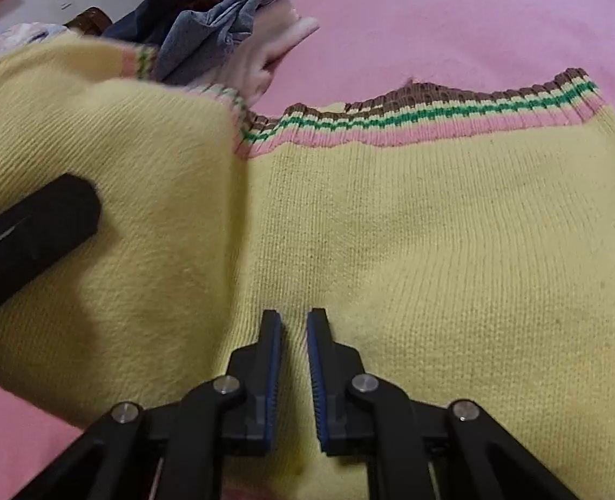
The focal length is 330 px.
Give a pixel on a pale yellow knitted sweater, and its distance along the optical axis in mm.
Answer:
(454, 251), 108 mm

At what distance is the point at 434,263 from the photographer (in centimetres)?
10.9

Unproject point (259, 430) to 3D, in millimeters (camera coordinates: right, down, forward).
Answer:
(-11, 42, 68)

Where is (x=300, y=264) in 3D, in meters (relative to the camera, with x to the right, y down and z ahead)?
(-0.003, 0.006, 0.131)

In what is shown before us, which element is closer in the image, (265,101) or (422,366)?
(422,366)

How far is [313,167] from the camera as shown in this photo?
157 mm

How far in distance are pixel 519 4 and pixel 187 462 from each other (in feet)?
1.315

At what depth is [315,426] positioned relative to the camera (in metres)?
0.097

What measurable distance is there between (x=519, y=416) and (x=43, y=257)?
0.133 meters

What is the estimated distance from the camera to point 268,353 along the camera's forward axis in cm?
9.5

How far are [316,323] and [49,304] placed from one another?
0.084m

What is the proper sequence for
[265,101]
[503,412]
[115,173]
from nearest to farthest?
1. [503,412]
2. [115,173]
3. [265,101]

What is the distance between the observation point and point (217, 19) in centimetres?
22.9

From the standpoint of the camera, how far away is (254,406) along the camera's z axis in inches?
2.94

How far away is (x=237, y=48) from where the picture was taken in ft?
0.888

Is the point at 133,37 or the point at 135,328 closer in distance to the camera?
the point at 135,328

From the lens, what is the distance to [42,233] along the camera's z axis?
0.061 m

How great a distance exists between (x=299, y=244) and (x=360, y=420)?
8.0cm
